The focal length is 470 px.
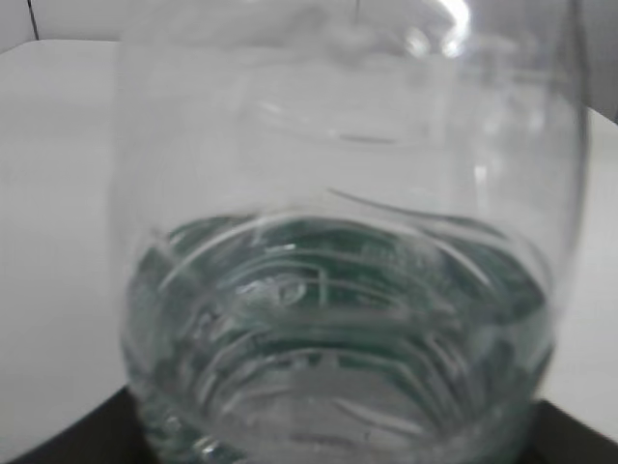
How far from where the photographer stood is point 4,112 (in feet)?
1.261

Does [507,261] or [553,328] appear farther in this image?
[507,261]

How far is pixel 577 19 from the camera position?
61.0cm

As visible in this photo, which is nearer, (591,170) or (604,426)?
(604,426)

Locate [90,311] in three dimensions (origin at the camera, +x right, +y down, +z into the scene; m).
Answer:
(-0.095, 0.041, 0.207)

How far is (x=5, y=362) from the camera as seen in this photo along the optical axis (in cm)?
18.2

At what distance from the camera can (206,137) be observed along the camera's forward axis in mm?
349

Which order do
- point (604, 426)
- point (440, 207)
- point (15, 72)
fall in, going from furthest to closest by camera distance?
1. point (15, 72)
2. point (440, 207)
3. point (604, 426)

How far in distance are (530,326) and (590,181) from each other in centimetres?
17.1

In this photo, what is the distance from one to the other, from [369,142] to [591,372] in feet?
0.717

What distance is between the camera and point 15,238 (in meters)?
0.247

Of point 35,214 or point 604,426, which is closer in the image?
point 604,426

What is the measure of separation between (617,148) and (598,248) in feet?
0.544

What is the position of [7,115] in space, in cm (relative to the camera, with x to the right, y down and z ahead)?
(-24.0, -8.0, 38.1)

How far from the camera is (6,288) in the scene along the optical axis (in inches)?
8.52

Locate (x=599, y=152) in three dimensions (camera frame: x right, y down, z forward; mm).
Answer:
(227, -50, 375)

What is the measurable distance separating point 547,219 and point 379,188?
4.02 inches

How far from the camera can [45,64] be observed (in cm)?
49.7

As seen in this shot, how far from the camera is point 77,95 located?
1.398ft

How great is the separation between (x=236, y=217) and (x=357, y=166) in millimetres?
102

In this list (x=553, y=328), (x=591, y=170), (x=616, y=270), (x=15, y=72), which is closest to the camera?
(x=553, y=328)

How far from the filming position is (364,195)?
299 mm

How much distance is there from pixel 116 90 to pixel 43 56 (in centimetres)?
14.7
